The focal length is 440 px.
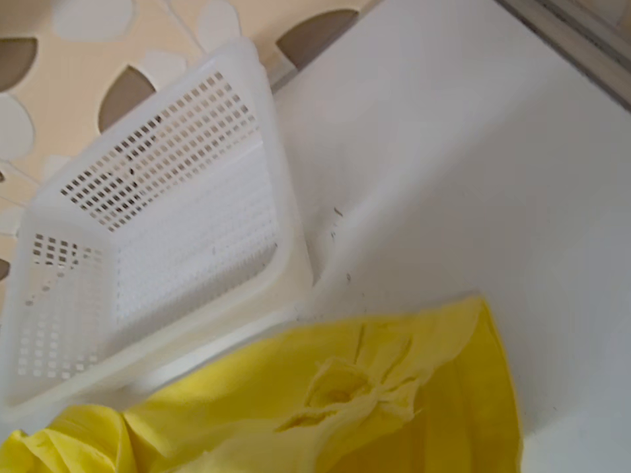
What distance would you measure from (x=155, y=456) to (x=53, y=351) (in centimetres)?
19.8

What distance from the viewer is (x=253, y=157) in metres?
0.513

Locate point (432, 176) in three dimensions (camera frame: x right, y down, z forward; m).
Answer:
(0.100, -0.047, 0.390)

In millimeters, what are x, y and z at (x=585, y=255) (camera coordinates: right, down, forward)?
(183, 13, 308)

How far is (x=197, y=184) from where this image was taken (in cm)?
54.6

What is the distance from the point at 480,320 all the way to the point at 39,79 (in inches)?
19.55

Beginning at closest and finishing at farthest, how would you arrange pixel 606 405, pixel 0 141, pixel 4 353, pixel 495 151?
pixel 606 405 → pixel 495 151 → pixel 4 353 → pixel 0 141

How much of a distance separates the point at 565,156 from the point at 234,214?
0.317m

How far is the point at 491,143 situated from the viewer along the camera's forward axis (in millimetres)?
376

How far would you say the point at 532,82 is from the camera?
0.380m

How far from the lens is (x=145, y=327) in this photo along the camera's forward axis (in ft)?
1.618

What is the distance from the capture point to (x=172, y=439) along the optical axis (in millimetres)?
363

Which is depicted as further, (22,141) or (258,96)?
(22,141)

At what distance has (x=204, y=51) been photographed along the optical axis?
0.522 m

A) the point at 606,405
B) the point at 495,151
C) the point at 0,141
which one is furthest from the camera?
the point at 0,141

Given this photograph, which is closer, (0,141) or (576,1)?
(576,1)

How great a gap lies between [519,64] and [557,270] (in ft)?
0.583

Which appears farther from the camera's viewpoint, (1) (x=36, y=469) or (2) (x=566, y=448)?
(1) (x=36, y=469)

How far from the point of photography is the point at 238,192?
50.4cm

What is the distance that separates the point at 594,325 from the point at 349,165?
240 mm

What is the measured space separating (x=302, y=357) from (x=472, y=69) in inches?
11.09

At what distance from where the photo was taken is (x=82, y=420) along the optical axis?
399mm

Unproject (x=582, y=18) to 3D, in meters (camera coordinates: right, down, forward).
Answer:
(0.248, -0.188, 0.433)
